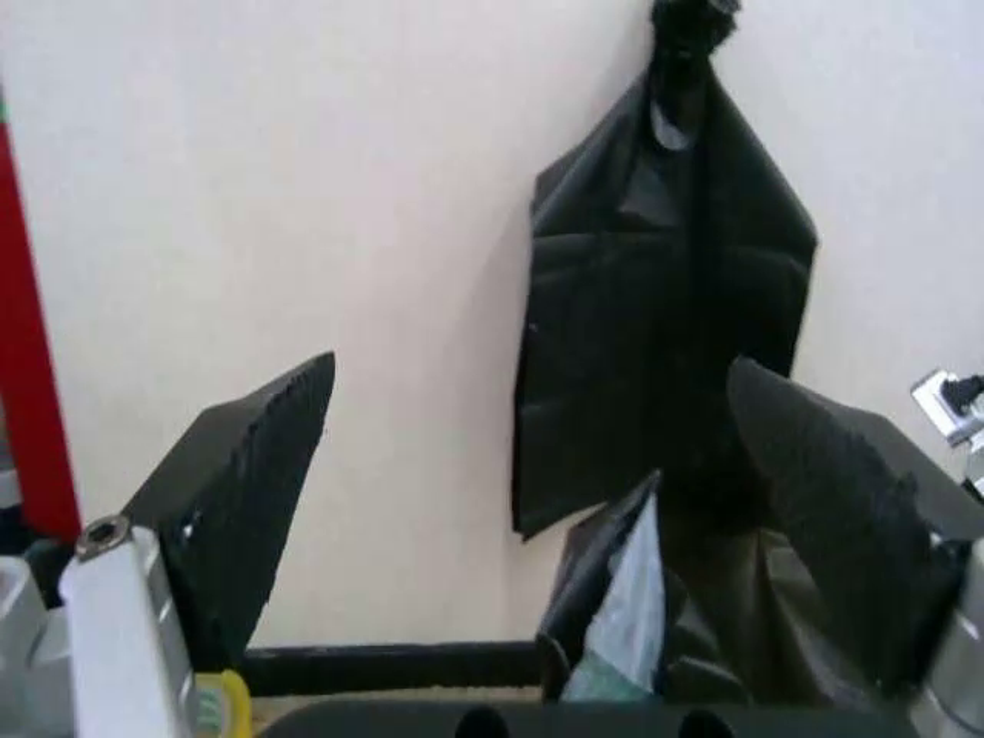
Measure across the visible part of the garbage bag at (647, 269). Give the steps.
Real size ≈ 27.4 cm
Edges: (532, 259), (807, 285)
Size in pixels = √((807 - 532)² + (285 - 259)²) = 276 px
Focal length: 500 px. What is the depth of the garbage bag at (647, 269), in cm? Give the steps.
Distance from the camera = focal length × real size / size in pixels = 500 × 27.4 / 276 = 49.6 cm
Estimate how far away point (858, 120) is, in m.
0.510
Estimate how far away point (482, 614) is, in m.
0.623
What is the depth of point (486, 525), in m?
0.591
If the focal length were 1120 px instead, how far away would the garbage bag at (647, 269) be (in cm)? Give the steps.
Distance from the camera = focal length × real size / size in pixels = 1120 × 27.4 / 276 = 111.2 cm
